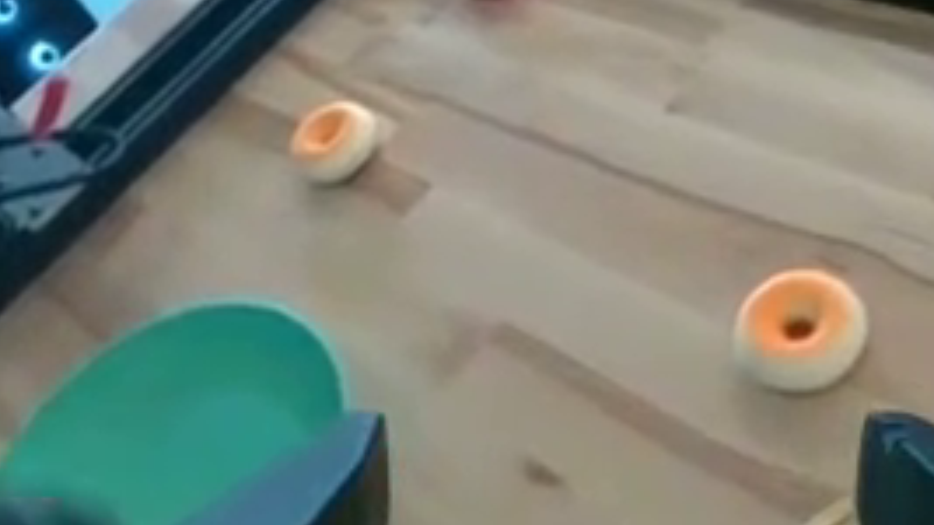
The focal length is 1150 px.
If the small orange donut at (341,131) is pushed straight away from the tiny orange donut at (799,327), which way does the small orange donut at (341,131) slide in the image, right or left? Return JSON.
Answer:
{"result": "left"}
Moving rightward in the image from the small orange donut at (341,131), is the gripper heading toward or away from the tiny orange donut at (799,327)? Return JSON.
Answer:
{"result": "toward"}
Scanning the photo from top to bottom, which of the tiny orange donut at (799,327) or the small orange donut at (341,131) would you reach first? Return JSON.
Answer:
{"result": "the small orange donut"}
